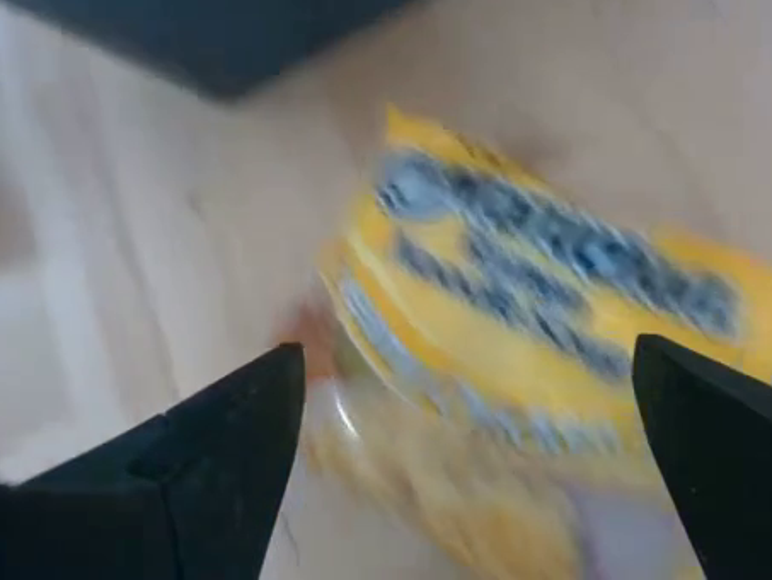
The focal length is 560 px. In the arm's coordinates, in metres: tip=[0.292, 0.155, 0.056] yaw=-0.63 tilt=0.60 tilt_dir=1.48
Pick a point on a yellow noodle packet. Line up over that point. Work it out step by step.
Yellow noodle packet: pixel (554, 290)
Where the gripper would land: (502, 367)
Gap right in the image ≈ 0.014 m
Gap up in the image ≈ 0.019 m
Image right, in the arm's axes = (cos(yaw), sin(yaw)) = (cos(-0.63), sin(-0.63)) = (0.808, -0.589)
Image up, in the arm's axes = (-sin(yaw), cos(yaw)) = (0.589, 0.808)
Move = gap right × image right + gap up × image up = 0.014 × (0.808, -0.589) + 0.019 × (0.589, 0.808) = (0.023, 0.007) m
Goal = tip + move = (0.292, 0.155) + (0.023, 0.007) = (0.315, 0.162) m
Distance to move = √(0.023² + 0.007²) = 0.024 m
Lined up already (within 0.02 m)? 0.024 ≥ 0.02, so no
